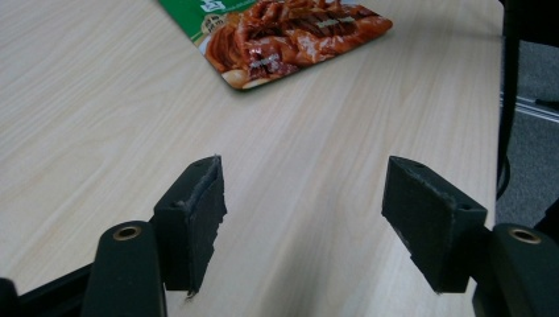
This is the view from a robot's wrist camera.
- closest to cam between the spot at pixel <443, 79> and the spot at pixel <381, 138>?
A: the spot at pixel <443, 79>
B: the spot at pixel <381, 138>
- B: the spot at pixel <381, 138>
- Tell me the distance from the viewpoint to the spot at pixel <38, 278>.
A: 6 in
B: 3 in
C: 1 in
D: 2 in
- A: 6 in
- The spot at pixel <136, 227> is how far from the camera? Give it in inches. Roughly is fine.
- 3 in
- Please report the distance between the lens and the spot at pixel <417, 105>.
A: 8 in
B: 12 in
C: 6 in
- A: 8 in
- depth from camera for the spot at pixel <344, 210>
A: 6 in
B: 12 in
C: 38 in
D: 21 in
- A: 6 in
